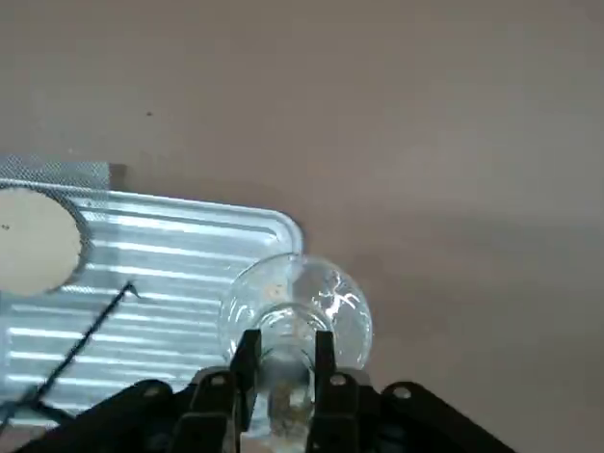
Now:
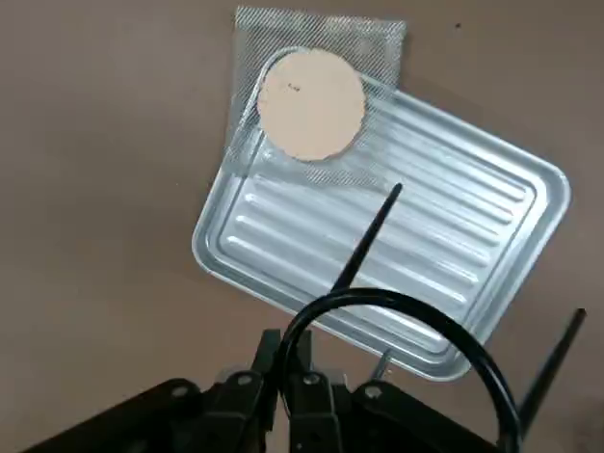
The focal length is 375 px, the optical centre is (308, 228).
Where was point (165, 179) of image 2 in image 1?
out of view
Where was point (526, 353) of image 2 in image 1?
hidden
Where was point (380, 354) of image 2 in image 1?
hidden
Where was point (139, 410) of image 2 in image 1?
on the gripper
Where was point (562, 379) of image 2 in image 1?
hidden
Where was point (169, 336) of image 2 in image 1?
out of view
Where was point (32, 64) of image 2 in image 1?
out of view
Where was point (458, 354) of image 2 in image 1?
hidden
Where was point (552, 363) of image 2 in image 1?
hidden
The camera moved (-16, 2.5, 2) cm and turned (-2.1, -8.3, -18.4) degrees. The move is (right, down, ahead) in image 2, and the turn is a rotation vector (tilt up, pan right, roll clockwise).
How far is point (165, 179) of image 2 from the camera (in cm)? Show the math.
In image 1: out of view, so can't triangulate
Depth by eye ≈ 32.6 cm
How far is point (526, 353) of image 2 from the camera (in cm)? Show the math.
In image 1: hidden, so can't triangulate
Depth by eye ≈ 31.8 cm
